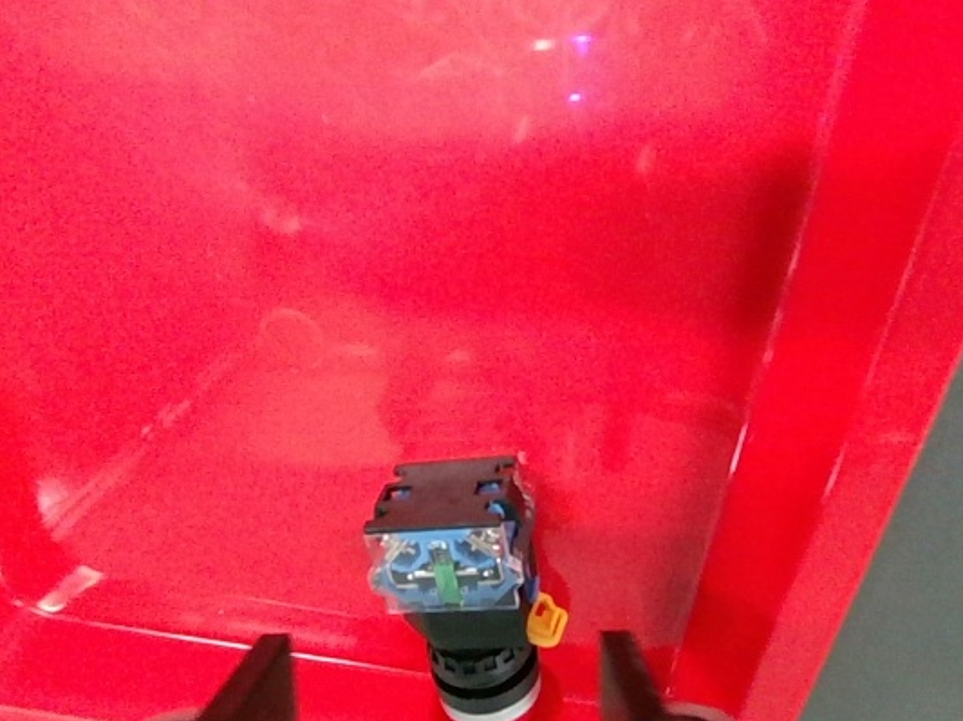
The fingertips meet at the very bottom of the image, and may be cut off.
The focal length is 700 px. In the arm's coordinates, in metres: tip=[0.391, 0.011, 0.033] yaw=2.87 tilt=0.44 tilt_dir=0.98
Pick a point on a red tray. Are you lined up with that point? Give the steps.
Red tray: pixel (848, 347)
Where the gripper would land: (456, 653)
Gap right in the image ≈ 0.077 m
Gap up in the image ≈ 0.083 m
Image right, in the arm's axes = (cos(yaw), sin(yaw)) = (cos(2.87), sin(2.87)) = (-0.963, 0.268)
Image up, in the arm's axes = (-sin(yaw), cos(yaw)) = (-0.268, -0.963)
Move = gap right × image right + gap up × image up = 0.077 × (-0.963, 0.268) + 0.083 × (-0.268, -0.963) = (-0.096, -0.059) m
Goal = tip + move = (0.391, 0.011) + (-0.096, -0.059) = (0.295, -0.048) m
Distance to move = √((-0.096)² + (-0.059)²) = 0.113 m
Lined up (within 0.02 m)? 0.113 ≥ 0.02, so no
